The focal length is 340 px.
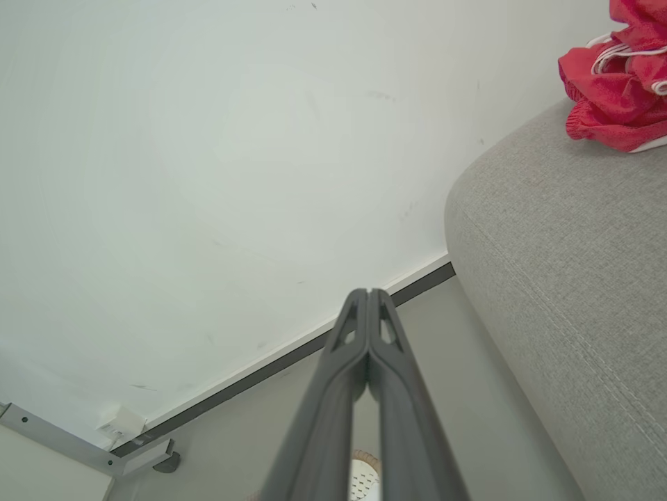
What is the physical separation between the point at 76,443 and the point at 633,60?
1226 millimetres

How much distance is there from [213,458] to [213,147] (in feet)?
2.413

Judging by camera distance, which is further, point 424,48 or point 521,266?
point 424,48

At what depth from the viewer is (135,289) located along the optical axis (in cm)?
80.0

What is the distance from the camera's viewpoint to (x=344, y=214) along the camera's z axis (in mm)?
721

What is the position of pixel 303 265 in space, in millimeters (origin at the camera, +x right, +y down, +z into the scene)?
(-68, 35, 780)

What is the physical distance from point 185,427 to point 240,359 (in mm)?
316

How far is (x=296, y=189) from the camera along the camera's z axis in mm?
696

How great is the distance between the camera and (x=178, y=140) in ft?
2.137

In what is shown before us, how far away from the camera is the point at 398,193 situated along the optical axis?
0.701 m

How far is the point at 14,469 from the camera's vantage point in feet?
2.383

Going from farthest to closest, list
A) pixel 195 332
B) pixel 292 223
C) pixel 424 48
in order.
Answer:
pixel 195 332 → pixel 292 223 → pixel 424 48

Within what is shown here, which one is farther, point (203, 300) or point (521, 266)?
point (203, 300)

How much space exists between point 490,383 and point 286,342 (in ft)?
1.716

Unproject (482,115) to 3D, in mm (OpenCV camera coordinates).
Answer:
(281, -256, 629)

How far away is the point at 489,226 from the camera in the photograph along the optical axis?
1.086ft

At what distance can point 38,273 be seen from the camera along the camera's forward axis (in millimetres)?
777

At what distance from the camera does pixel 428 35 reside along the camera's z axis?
0.571m

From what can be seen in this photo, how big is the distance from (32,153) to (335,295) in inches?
25.08

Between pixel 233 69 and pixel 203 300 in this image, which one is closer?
pixel 233 69

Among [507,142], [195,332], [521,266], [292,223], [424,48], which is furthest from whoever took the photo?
[195,332]

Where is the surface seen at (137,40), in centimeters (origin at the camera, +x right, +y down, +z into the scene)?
(-30.9, -33.1, 57.9)

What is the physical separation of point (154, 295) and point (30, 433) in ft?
1.403
